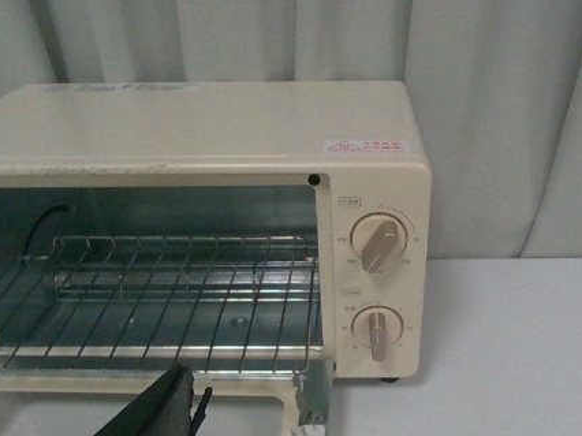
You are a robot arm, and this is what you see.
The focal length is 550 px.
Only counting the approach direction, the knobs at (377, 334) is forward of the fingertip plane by 22.5cm.
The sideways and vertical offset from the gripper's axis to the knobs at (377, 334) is 1.2cm to the right and 17.6cm down.
